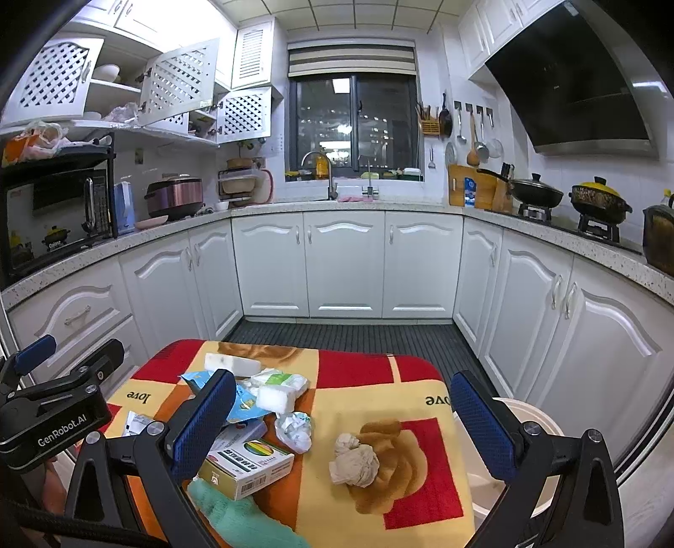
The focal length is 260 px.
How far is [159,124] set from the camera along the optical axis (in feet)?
2.675

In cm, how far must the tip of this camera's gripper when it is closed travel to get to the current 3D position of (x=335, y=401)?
26.7

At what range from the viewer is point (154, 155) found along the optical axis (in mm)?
1096

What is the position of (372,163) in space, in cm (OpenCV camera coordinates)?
(26.7, -109.6, 188.5)

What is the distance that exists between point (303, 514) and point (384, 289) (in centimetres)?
140.4

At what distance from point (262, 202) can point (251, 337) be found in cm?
106.0

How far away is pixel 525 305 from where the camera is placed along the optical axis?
767 millimetres

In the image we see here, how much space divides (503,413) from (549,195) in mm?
1309

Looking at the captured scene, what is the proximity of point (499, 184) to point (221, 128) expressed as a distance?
1916mm

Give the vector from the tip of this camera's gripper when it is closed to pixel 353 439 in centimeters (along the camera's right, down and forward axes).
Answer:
(1.5, 11.9, 13.2)

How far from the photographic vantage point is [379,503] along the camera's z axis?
0.214 meters

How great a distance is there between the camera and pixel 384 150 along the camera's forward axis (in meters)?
1.834

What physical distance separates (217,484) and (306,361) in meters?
0.302

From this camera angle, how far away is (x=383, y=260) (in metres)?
1.471

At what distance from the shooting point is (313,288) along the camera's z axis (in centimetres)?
157.5

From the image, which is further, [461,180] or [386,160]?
[386,160]

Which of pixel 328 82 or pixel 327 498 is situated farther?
pixel 328 82

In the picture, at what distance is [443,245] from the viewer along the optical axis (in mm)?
1399

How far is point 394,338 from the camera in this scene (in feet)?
4.890

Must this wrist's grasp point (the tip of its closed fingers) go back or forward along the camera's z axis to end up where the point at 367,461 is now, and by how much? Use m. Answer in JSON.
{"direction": "forward", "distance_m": 0.110}

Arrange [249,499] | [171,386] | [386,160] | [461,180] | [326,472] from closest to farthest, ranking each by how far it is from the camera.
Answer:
[249,499] < [326,472] < [171,386] < [461,180] < [386,160]

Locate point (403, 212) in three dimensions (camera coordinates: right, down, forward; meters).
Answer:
(0.355, -0.481, 1.353)

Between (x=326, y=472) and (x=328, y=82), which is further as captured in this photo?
(x=328, y=82)

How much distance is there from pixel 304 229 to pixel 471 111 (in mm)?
1439

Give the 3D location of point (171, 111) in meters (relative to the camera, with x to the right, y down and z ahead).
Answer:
(-0.713, -0.801, 0.708)

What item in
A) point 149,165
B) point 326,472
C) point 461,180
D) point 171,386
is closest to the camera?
point 326,472

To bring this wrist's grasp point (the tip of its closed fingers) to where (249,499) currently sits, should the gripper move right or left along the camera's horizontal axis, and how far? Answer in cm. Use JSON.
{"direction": "left", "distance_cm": 8.9}
